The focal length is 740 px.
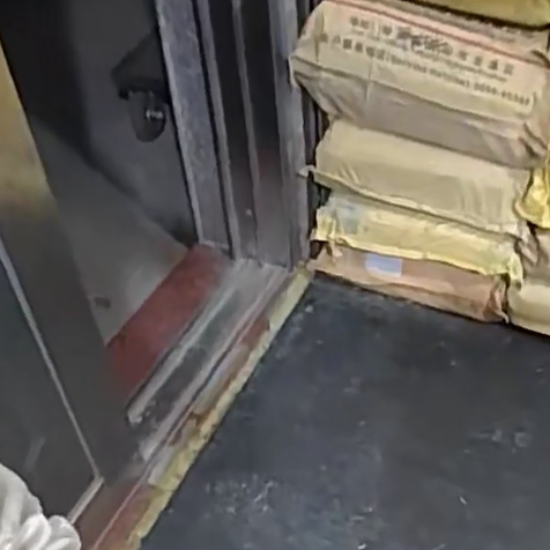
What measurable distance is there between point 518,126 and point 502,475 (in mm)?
595

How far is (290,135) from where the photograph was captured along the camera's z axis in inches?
59.26

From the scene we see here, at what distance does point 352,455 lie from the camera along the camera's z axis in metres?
1.221

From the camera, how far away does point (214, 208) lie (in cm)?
174.1

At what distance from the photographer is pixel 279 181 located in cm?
159.2

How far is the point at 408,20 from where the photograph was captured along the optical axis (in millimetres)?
1251

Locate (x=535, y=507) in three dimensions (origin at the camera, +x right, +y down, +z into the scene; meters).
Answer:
(0.433, 0.388, 1.146)

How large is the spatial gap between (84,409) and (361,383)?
0.479 metres

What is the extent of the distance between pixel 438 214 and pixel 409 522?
0.578 meters

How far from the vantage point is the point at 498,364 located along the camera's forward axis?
1.368 m

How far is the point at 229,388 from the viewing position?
1396 millimetres

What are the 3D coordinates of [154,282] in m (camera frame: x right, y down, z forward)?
(-0.253, 0.024, 1.673)

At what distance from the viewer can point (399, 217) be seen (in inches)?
56.00

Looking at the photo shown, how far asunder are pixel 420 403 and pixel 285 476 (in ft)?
0.890

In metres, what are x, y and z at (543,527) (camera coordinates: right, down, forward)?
(0.438, 0.412, 1.118)

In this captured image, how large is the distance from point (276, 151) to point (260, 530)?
0.778 metres

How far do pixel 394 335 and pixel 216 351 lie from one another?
0.359 meters

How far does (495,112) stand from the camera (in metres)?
1.246
